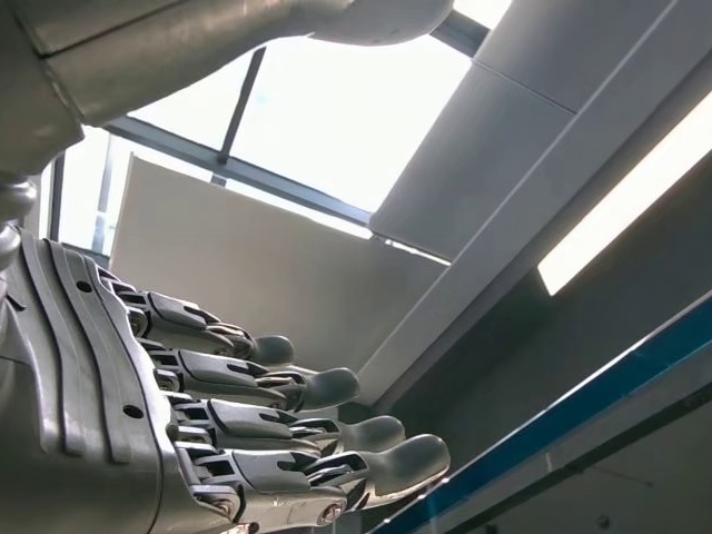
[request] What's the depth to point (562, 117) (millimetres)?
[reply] It's about 2845 mm away.
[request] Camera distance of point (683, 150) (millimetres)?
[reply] The depth is 1752 mm.
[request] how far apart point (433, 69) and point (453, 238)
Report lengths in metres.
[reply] About 1.126 m apart.
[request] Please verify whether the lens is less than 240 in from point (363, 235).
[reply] Yep
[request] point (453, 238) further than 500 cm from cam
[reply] Nope
